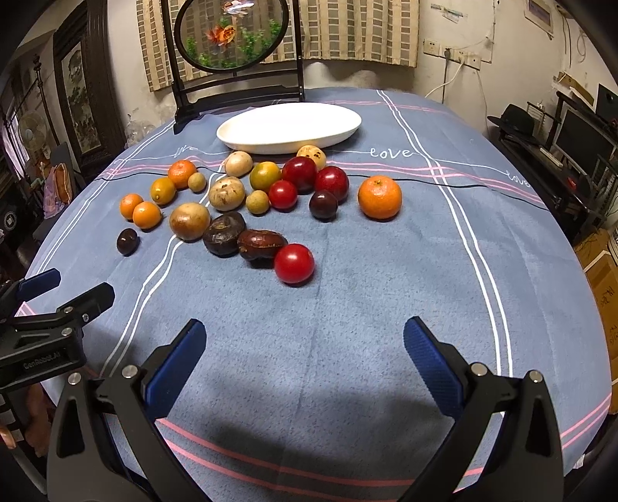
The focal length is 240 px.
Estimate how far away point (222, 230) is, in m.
0.210
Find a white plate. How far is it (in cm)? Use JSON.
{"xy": [275, 129], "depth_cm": 41.0}
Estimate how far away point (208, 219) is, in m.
0.237
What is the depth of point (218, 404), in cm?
12.5
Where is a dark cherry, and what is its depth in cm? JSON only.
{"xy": [127, 241], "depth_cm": 21.9}
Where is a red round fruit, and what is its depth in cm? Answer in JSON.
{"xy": [294, 263], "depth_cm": 17.7}
